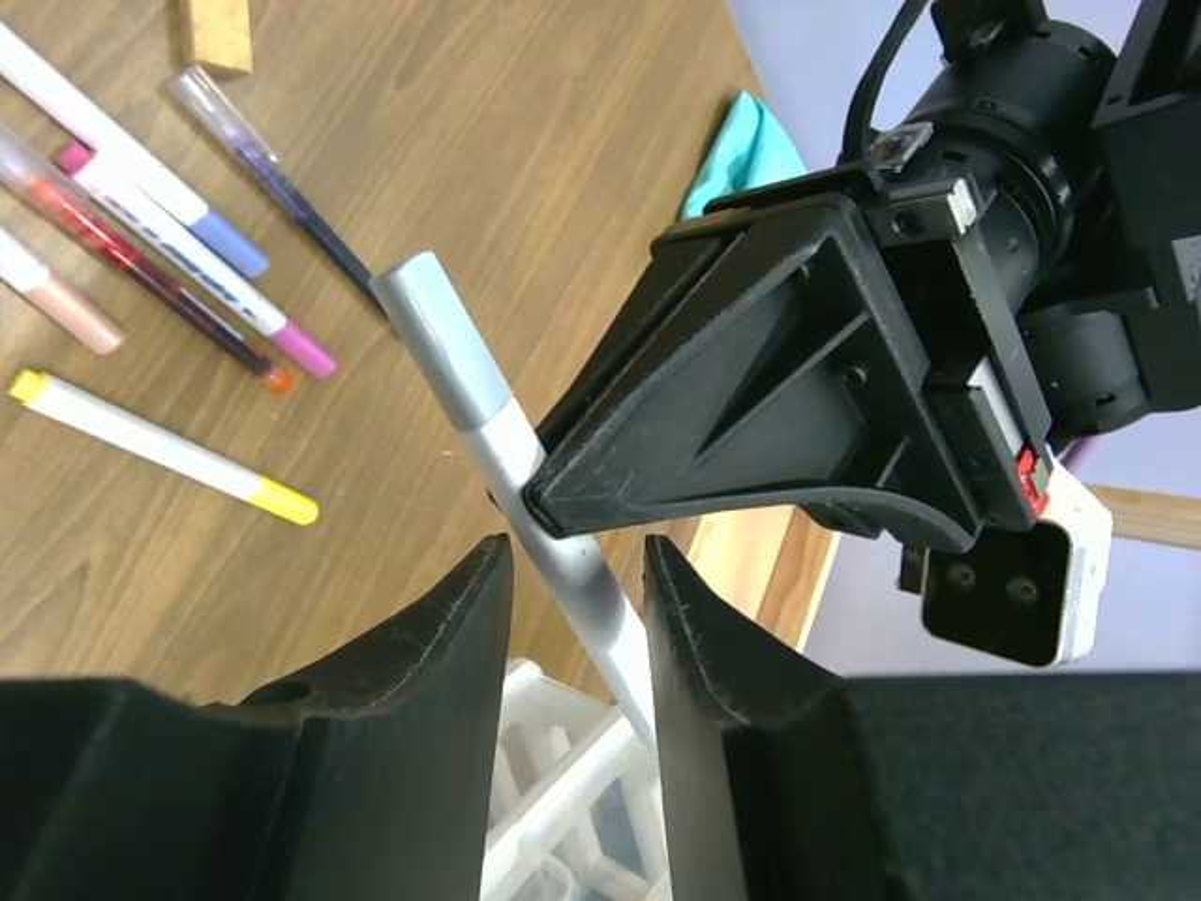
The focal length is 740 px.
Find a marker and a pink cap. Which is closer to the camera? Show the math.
Marker: at (47, 395), depth ≈ 25.2 cm
Pink cap: at (289, 338), depth ≈ 31.5 cm
Depths: 25.2 < 31.5
Answer: marker
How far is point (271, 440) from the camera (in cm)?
32.4
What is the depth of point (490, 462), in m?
0.131
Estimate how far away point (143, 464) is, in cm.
28.6
